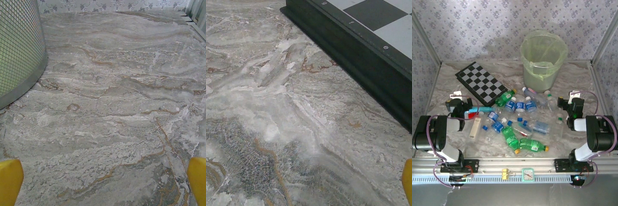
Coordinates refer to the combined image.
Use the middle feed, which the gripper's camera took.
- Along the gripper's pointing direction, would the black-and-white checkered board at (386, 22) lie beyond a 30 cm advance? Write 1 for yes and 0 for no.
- 0
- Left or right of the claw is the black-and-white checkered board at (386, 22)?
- right
